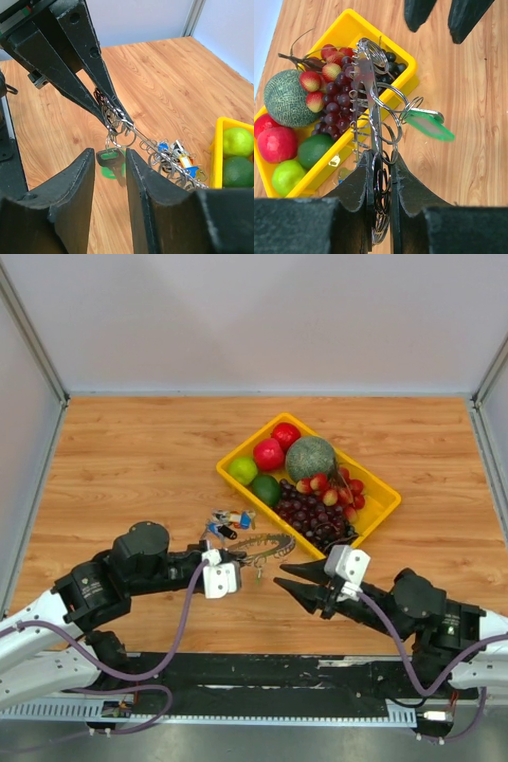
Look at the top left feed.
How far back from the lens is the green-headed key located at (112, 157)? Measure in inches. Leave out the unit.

7.6

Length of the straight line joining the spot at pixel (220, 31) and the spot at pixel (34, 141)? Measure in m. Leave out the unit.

0.730

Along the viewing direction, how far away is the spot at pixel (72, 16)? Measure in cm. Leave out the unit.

14.9

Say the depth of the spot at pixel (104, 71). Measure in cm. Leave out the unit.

18.6

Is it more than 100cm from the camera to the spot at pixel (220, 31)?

no

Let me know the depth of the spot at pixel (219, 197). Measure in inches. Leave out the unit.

1.3

